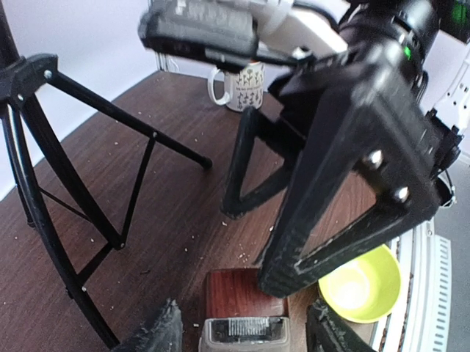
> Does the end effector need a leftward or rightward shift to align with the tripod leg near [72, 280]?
left
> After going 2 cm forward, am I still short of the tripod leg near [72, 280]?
yes
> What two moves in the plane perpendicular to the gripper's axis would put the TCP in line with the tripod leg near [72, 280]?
left: 12.8 cm and down: 4.0 cm
